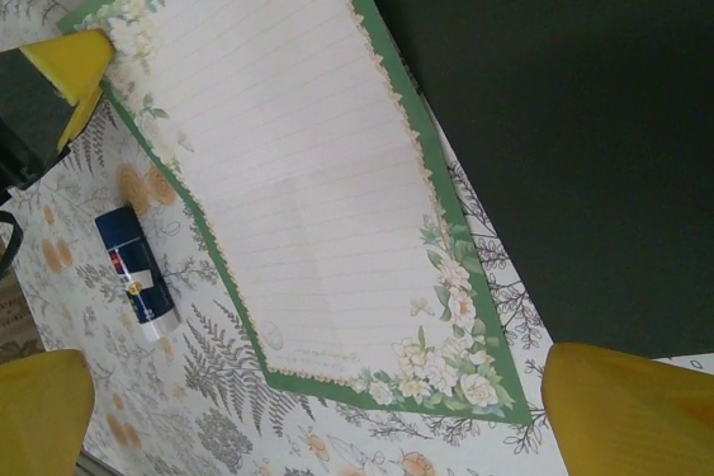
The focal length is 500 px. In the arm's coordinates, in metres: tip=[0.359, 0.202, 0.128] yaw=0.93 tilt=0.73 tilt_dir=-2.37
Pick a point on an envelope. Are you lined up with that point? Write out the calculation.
Envelope: at (562, 93)
Spot straight below the gripper: (525, 202)
Offset right in the picture ≈ 0.007 m
Offset up in the picture ≈ 0.039 m
Picture right, in the arm's axes = (cos(yaw), sin(yaw)) = (cos(0.93), sin(0.93)) = (0.598, 0.802)
Picture up, in the arm's axes = (-sin(yaw), cos(yaw)) = (-0.802, 0.598)
Move = offset right × picture right + offset up × picture up = 0.007 × (0.598, 0.802) + 0.039 × (-0.802, 0.598) = (-0.027, 0.029) m
Target = tip + move = (0.359, 0.202) + (-0.027, 0.029) = (0.332, 0.231) m
Distance to move = √((-0.027)² + 0.029²) = 0.040 m
Lined up (within 0.02 m)? 0.040 ≥ 0.02, so no
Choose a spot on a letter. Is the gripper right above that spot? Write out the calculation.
Letter: at (283, 132)
Spot straight below the gripper: (525, 202)
Offset right in the picture ≈ -0.115 m
Offset up in the picture ≈ 0.009 m
Picture right, in the arm's axes = (cos(yaw), sin(yaw)) = (cos(0.93), sin(0.93)) = (0.598, 0.802)
Picture up, in the arm's axes = (-sin(yaw), cos(yaw)) = (-0.802, 0.598)
Move = offset right × picture right + offset up × picture up = -0.115 × (0.598, 0.802) + 0.009 × (-0.802, 0.598) = (-0.076, -0.087) m
Target = tip + move = (0.359, 0.202) + (-0.076, -0.087) = (0.283, 0.115) m
Distance to move = √((-0.076)² + (-0.087)²) = 0.116 m
Lined up (within 0.02 m)? 0.116 ≥ 0.02, so no
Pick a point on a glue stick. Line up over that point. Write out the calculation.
Glue stick: at (137, 272)
Spot straight below the gripper: (525, 202)
Offset right in the picture ≈ -0.248 m
Offset up in the picture ≈ -0.108 m
Picture right, in the arm's axes = (cos(yaw), sin(yaw)) = (cos(0.93), sin(0.93)) = (0.598, 0.802)
Picture up, in the arm's axes = (-sin(yaw), cos(yaw)) = (-0.802, 0.598)
Move = offset right × picture right + offset up × picture up = -0.248 × (0.598, 0.802) + (-0.108) × (-0.802, 0.598) = (-0.062, -0.263) m
Target = tip + move = (0.359, 0.202) + (-0.062, -0.263) = (0.297, -0.061) m
Distance to move = √((-0.062)² + (-0.263)²) = 0.270 m
Already lined up (within 0.02 m)? 0.270 ≥ 0.02, so no
